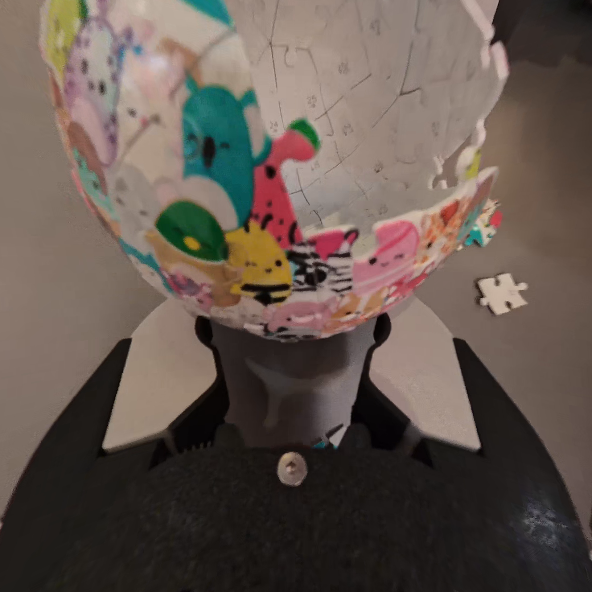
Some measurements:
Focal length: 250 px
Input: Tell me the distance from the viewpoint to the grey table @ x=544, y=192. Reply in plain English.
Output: 19.8 centimeters, roughly.
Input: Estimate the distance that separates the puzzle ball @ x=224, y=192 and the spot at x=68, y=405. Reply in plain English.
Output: Looks like 7.0 centimeters.
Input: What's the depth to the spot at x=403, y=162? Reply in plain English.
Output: Maybe 9.4 centimeters.
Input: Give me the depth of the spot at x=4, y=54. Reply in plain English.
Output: Estimated at 14.8 centimeters.
